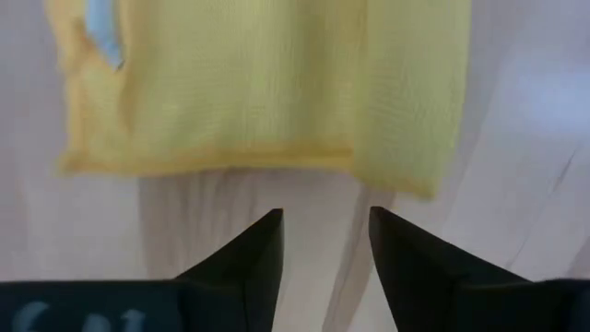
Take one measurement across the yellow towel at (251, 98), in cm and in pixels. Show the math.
Physical size ≈ 14.5 cm
Opposite edges: (67, 98), (463, 98)
Size in pixels = 463 - 67 = 396 px
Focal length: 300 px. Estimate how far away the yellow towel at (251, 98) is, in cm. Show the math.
Distance from the camera = focal length * physical size / size in pixels = 300 * 14.5 / 396 = 11.0 cm
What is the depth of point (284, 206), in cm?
13.1
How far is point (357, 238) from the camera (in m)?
0.14
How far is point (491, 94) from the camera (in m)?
0.12
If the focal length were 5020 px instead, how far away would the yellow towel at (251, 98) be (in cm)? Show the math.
Distance from the camera = focal length * physical size / size in pixels = 5020 * 14.5 / 396 = 183.8 cm
